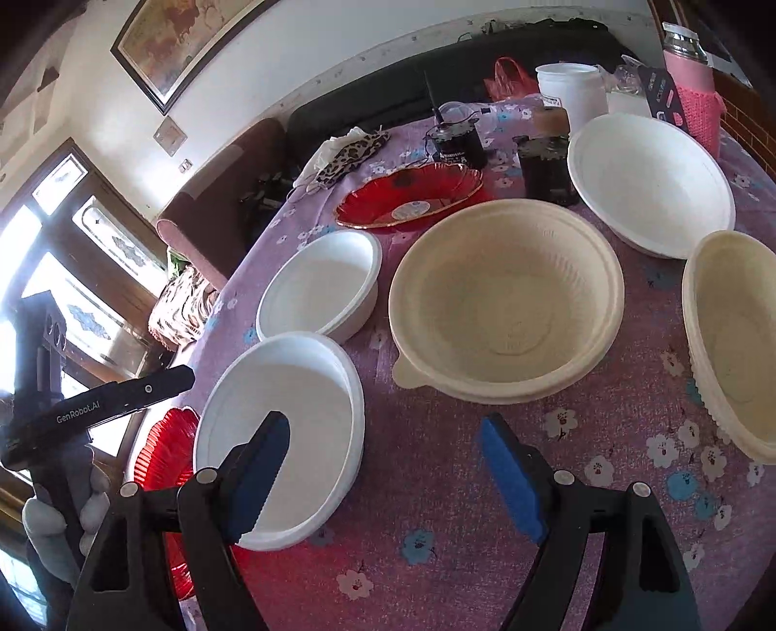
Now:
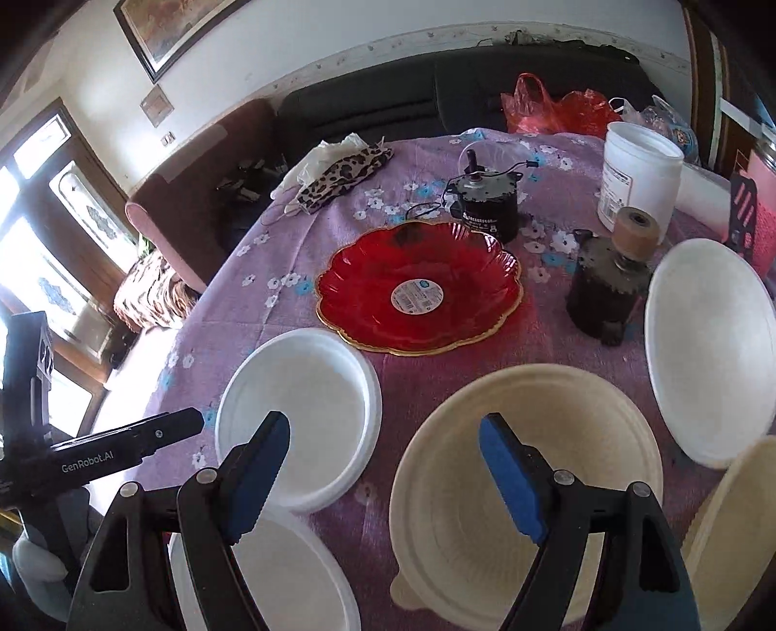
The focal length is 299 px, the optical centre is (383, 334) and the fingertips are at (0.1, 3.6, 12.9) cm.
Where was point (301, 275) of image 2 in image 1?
[324, 225]
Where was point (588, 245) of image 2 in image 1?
[525, 143]
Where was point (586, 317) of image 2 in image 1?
[538, 193]
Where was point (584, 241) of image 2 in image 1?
[522, 142]
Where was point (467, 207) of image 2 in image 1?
[441, 148]
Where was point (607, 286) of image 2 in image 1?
[537, 157]
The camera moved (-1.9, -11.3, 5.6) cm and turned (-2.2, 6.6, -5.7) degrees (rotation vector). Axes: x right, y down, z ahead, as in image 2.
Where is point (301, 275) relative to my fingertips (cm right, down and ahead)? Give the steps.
Match in image 1: (324, 225)
Lens distortion: too large to triangulate
Depth by eye ~ 32.6 cm
Right of the camera ~ -9.3 cm
Down from the camera ~ -6.7 cm
From the fingertips = (right, down, depth) - fingertips = (-9.3, -6.7, 32.6) - (0.1, 3.6, 12.9) = (-9.4, -10.3, 19.7) cm
Between the fingers? no
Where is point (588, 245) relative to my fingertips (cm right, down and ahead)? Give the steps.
Match in image 1: (525, 143)
Lens distortion: too large to triangulate
Depth by eye ~ 16.9 cm
Right of the camera ~ 14.7 cm
Down from the camera ~ -6.4 cm
From the fingertips = (right, down, depth) - fingertips = (14.7, -6.4, 16.9) - (0.1, 3.6, 12.9) = (14.6, -10.0, 4.0) cm
Between the fingers? no
